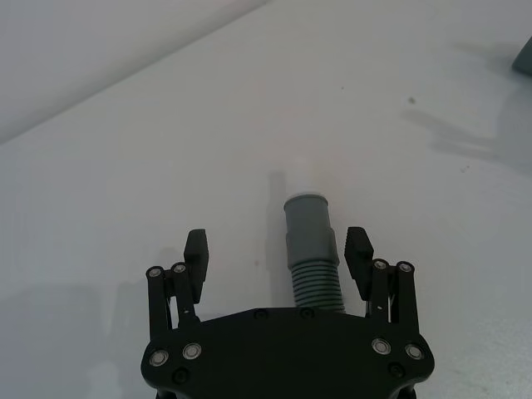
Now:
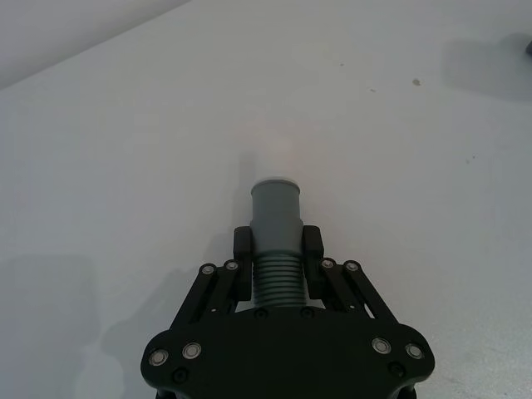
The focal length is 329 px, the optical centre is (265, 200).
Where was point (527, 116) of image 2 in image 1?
[517, 127]
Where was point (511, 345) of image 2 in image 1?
[512, 338]
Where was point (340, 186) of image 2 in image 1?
[346, 199]
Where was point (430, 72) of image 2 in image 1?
[423, 91]
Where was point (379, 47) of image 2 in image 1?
[375, 71]
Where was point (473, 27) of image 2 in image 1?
[462, 48]
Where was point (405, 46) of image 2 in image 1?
[399, 68]
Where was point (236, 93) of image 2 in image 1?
[248, 120]
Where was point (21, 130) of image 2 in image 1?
[60, 162]
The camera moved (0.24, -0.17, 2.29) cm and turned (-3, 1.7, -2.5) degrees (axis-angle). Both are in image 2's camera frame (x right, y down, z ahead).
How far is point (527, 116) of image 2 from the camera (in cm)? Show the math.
In image 1: (517, 127)
Lens distortion: small
With the camera's turn undone = (517, 127) rotated by (3, -1.7, 2.5) degrees = (508, 121)
Disparity in x = 508 - 527 = -19 px
Pixels from centre = 508 - 265 = 243 px
Depth = (focal length * move right - pixels from centre * move ahead) / disparity = (329 * 0.24 - 243 * 2.29) / (-19) = (78.96 - 556.47) / (-19) = -477.51 / (-19) = 25.1 cm
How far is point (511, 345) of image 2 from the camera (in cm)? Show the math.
In image 1: (512, 338)
Lens distortion: small
With the camera's turn undone = (512, 338) rotated by (3, -1.7, 2.5) degrees = (487, 325)
Disparity in x = 487 - 511 = -24 px
Pixels from centre = 487 - 265 = 222 px
Depth = (focal length * move right - pixels from centre * move ahead) / disparity = (329 * 0.24 - 222 * 2.29) / (-24) = (78.96 - 508.38) / (-24) = -429.42 / (-24) = 17.9 cm
